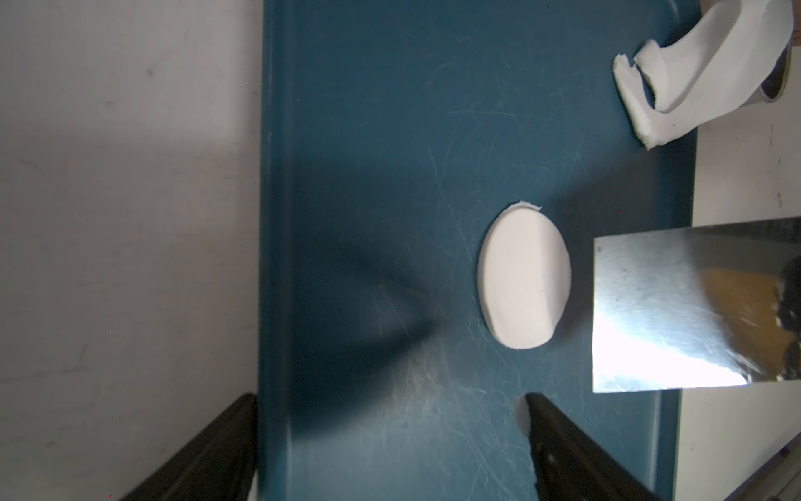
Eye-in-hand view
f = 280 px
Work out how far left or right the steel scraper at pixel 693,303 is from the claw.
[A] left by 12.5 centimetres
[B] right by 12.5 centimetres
B
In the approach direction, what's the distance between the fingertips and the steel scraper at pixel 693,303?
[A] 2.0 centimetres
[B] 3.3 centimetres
B
